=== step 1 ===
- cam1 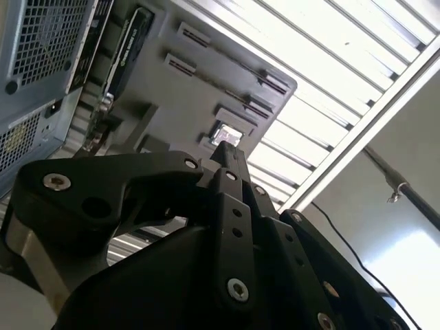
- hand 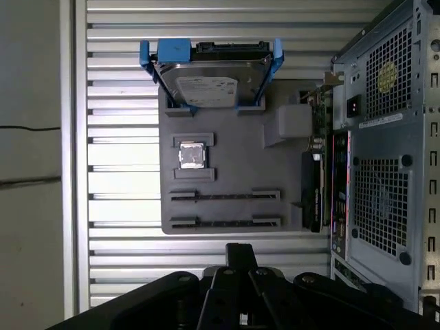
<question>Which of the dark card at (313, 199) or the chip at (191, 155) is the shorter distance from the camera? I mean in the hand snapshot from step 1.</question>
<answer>Checking the dark card at (313, 199) against the chip at (191, 155), the one with less depth is the dark card.</answer>
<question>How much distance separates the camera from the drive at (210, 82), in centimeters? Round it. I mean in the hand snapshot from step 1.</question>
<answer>The photo places the drive at (210, 82) at a depth of 26 cm.</answer>
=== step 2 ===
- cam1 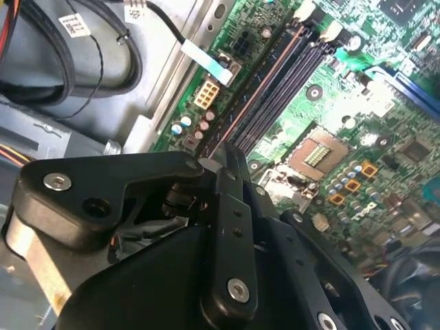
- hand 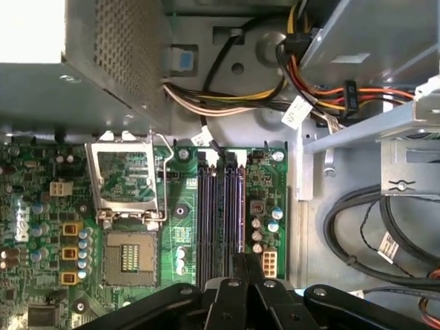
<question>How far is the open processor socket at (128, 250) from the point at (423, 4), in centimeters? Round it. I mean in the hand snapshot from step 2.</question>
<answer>A string stretched from the open processor socket at (128, 250) to the point at (423, 4) would measure 23 cm.</answer>
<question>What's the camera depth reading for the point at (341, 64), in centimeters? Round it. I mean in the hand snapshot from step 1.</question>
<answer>By my estimate, the point at (341, 64) is 36 cm from the camera.</answer>
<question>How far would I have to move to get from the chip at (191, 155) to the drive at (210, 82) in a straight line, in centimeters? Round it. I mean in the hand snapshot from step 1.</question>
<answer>The estimated distance from the drive at (210, 82) to the chip at (191, 155) is 12 cm.</answer>
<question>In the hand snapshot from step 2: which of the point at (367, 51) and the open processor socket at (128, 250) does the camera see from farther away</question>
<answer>Of the point at (367, 51) and the open processor socket at (128, 250), the one with the larger depth is the open processor socket at (128, 250).</answer>
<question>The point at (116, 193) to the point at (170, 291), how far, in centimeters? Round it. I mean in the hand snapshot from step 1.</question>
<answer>The point at (116, 193) and the point at (170, 291) sit about 31 cm from each other.</answer>
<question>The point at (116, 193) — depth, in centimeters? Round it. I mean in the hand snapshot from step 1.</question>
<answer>The point at (116, 193) appears at a camera distance of 38 cm.</answer>
